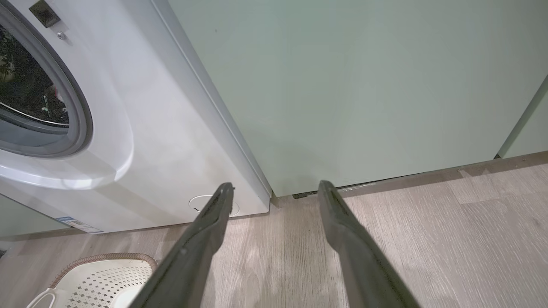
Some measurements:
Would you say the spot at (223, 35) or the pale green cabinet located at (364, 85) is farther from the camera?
The pale green cabinet located at (364, 85) is the farther one.
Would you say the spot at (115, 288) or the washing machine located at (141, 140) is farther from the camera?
The spot at (115, 288) is the farther one.
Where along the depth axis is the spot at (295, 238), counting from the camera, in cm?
It's 46.4 centimetres away.
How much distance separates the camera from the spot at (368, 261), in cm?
Looks like 6.5 centimetres.
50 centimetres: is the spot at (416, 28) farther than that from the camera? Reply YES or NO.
NO
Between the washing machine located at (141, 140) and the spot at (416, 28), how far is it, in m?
It comes to 0.377 metres.
